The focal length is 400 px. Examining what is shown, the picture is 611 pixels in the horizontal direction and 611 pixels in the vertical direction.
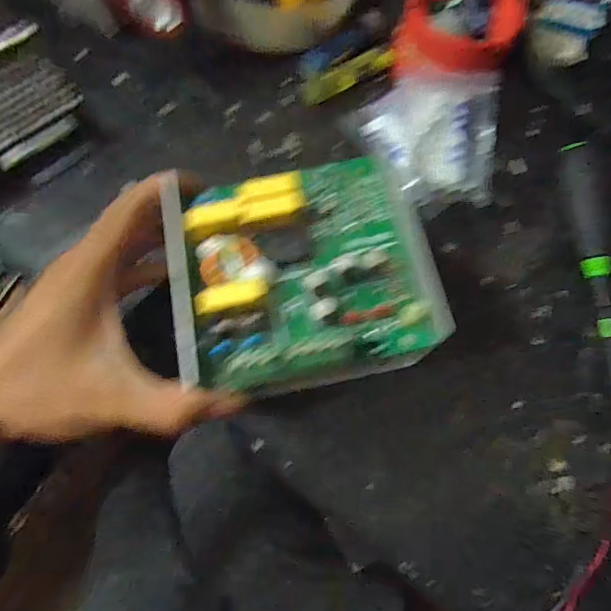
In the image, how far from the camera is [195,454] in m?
0.36

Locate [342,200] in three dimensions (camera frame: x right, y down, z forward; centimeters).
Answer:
(1.9, -5.5, 21.0)

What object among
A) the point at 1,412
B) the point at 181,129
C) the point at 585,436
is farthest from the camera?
the point at 181,129

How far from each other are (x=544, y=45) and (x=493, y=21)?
0.07 metres

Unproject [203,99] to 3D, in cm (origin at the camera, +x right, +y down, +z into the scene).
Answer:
(-7.9, -15.8, 30.9)

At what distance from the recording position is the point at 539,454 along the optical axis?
242 mm

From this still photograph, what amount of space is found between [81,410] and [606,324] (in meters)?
0.30

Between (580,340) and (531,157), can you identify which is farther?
(531,157)

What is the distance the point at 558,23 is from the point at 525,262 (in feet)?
0.71

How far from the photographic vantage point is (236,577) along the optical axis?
1.137ft

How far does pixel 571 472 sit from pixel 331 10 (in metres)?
0.36

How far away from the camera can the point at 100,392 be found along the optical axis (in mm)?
170

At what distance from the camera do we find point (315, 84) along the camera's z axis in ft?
1.02

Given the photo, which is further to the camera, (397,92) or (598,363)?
(397,92)

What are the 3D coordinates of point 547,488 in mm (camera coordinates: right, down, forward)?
(142, 107, 236)

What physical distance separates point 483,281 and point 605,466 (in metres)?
0.13

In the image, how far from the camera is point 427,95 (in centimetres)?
29.2

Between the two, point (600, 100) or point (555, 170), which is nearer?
point (555, 170)

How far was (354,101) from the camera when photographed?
309 mm

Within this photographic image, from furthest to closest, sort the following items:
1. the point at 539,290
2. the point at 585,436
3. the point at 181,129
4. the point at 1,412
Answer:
the point at 181,129
the point at 539,290
the point at 585,436
the point at 1,412

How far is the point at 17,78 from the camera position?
241 mm

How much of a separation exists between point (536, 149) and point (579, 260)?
9.5 cm

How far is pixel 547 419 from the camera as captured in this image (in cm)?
24.8
